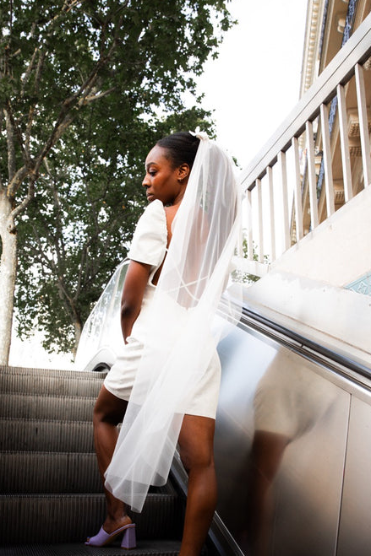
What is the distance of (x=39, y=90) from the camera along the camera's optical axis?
10058mm

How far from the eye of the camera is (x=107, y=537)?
2.21m

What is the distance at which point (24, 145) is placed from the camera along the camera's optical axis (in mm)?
10814

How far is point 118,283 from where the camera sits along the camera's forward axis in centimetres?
722

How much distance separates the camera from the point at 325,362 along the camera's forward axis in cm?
188

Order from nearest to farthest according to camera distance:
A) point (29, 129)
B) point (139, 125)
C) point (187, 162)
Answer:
point (187, 162)
point (29, 129)
point (139, 125)

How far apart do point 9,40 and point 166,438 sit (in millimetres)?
8567

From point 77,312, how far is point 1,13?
9.13 meters

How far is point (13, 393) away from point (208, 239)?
2.35 meters

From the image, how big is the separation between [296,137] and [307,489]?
104 inches

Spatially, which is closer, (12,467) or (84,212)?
(12,467)

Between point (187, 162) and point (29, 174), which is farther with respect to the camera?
point (29, 174)

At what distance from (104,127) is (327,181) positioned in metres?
11.2

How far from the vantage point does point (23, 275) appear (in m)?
19.0

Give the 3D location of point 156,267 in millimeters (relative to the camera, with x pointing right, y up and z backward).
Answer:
(-112, 39, -2194)

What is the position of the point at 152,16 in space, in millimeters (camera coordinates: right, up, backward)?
(-575, 4564, -10016)

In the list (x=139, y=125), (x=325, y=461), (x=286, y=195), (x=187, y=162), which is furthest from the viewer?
(x=139, y=125)

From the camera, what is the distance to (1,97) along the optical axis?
890 centimetres

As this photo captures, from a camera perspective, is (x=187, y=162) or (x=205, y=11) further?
(x=205, y=11)

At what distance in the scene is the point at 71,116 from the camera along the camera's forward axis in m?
10.7

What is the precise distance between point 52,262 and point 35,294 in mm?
2287

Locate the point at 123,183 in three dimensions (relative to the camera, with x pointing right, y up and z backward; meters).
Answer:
(-1.77, 2.72, -16.32)

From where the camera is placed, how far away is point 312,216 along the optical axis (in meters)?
3.44
